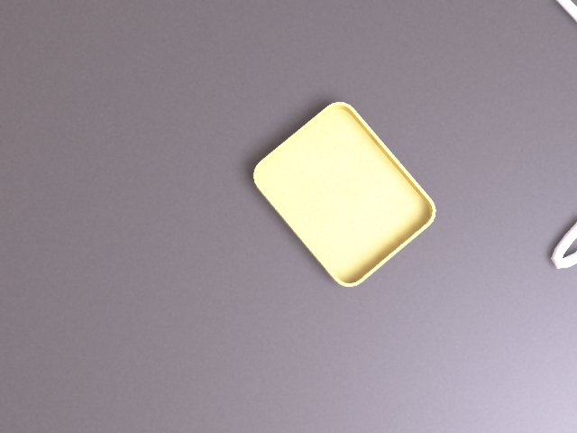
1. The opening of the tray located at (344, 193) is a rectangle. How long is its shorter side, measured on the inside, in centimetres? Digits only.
7.5
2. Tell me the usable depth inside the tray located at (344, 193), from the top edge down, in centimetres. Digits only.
1.1
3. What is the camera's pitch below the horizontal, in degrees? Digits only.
84
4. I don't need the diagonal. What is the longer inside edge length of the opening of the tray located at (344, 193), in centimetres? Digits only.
9.5
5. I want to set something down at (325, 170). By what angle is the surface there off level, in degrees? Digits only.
0
